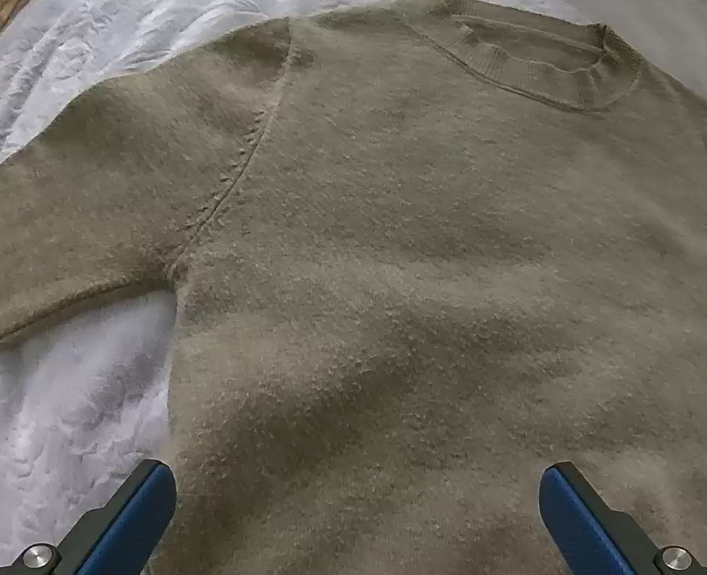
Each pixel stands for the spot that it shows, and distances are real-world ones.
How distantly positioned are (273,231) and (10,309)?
15.0 centimetres

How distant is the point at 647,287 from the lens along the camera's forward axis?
0.193 m

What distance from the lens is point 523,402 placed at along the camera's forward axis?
174 millimetres

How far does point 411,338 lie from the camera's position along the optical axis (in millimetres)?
180

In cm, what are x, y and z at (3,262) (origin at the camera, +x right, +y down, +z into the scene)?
(-19.6, -2.0, 18.6)

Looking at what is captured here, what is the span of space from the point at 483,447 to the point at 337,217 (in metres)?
0.117

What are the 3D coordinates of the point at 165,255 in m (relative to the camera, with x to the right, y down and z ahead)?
(-0.086, -0.016, 0.187)

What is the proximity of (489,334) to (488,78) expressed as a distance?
0.165 meters

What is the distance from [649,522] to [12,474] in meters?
0.321

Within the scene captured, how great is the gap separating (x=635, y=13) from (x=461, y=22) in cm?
22.3

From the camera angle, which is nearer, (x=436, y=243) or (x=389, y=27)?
(x=436, y=243)

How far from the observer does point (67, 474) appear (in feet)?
0.524

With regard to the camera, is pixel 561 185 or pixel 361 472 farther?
pixel 561 185

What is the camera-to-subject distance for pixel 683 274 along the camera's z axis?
200 millimetres

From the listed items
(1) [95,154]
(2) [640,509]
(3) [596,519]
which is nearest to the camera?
(3) [596,519]

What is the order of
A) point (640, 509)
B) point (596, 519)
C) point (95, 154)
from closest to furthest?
point (596, 519) → point (640, 509) → point (95, 154)

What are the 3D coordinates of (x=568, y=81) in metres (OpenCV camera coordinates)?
(0.145, -0.145, 0.248)

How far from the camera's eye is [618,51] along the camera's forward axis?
250mm

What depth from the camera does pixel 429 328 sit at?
18.1 centimetres

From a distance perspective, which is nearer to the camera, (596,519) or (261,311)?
(596,519)

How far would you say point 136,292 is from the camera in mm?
188

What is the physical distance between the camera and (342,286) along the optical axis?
0.184 metres

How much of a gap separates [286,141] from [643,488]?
24.7 centimetres
